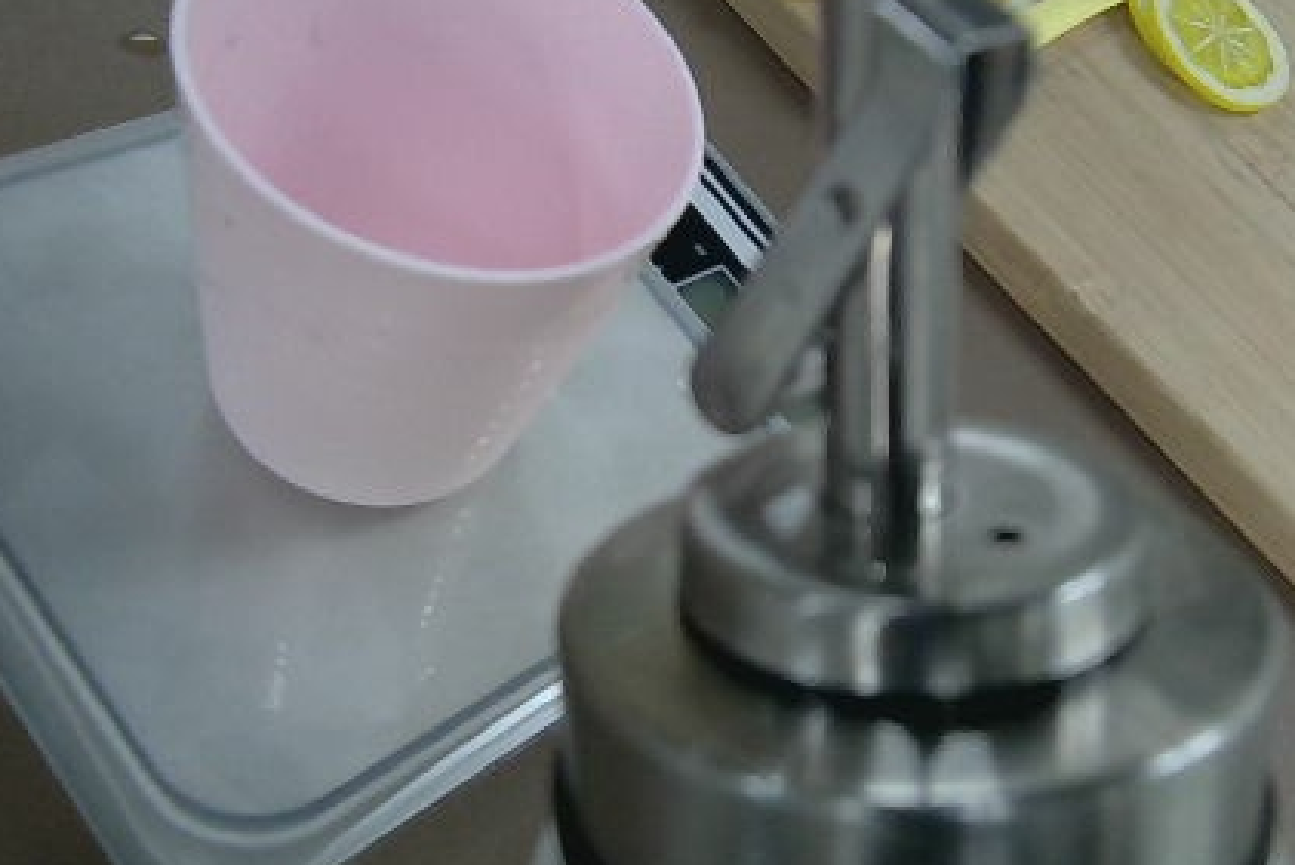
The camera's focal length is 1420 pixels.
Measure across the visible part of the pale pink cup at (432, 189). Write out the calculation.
Real span: about 7.2 cm
Edges: (193, 215), (700, 160)
Span in the image = sqrt((700 - 193)^2 + (215 - 160)^2) = 510 px
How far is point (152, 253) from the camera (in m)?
0.27
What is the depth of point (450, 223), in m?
0.27
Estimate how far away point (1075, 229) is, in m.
0.41
